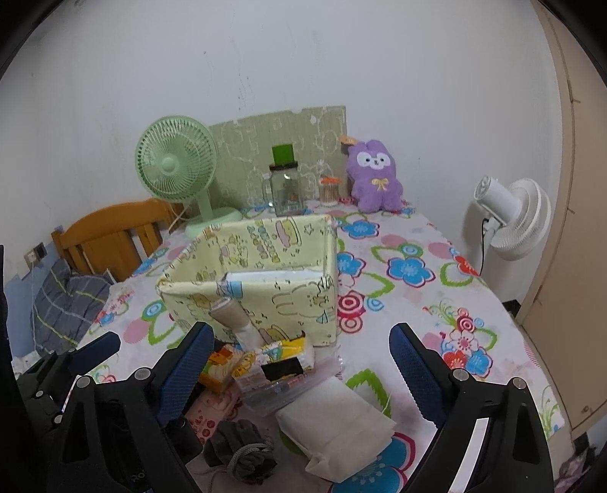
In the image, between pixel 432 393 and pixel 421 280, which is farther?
pixel 421 280

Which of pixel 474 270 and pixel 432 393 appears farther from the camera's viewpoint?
pixel 474 270

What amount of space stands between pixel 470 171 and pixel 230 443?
3.011 ft

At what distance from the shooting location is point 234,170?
0.672 m

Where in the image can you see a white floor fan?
(509, 220)

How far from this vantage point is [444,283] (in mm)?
305

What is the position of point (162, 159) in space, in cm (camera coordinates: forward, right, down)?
(42.6, -30.8, -19.7)

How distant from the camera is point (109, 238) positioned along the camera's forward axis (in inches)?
29.02

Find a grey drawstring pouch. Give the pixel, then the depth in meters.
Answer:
(242, 453), 0.117 meters

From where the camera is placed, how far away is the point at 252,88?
55.0cm

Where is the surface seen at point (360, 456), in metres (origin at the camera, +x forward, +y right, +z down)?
(0.116, 0.043, 0.152)

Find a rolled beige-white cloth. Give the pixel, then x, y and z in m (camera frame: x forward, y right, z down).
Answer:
[236,320], at (0.202, -0.061, 0.067)

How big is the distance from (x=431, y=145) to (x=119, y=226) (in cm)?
115.3

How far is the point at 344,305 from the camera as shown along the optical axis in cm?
30.2

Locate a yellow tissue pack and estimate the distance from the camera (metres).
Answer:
(277, 358), 0.183 metres

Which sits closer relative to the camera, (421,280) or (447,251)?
(421,280)

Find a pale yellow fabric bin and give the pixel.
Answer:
[257,281]

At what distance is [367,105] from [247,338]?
0.656 m

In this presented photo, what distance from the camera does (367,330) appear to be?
258 mm

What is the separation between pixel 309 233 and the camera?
0.333 meters

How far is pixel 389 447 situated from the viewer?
133mm

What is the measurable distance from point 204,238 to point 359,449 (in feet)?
1.067
